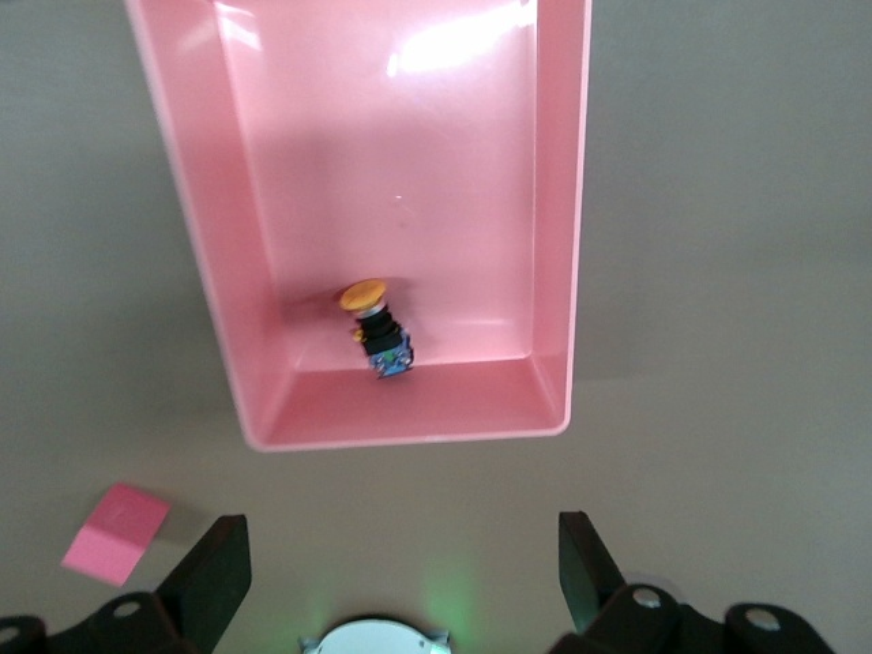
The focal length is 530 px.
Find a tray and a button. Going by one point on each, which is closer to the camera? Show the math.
Tray: at (559, 205), depth ≈ 35.8 cm
Button: at (375, 327), depth ≈ 43.5 cm
Compare the depths: 35.8 < 43.5
Answer: tray
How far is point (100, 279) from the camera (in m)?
0.44
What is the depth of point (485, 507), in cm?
55.9
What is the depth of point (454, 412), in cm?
42.2
